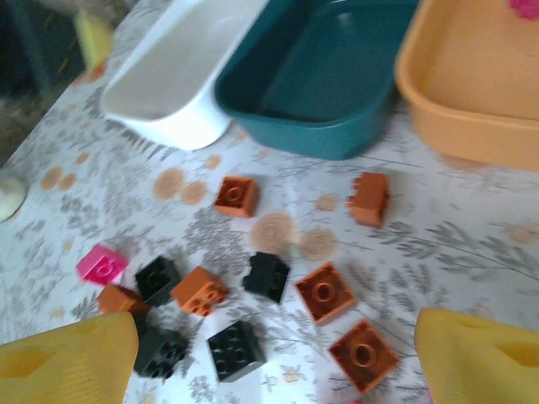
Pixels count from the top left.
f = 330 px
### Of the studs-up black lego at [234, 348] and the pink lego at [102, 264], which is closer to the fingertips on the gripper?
studs-up black lego

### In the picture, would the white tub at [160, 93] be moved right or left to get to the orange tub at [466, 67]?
right

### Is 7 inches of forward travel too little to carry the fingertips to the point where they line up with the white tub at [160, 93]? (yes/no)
Yes

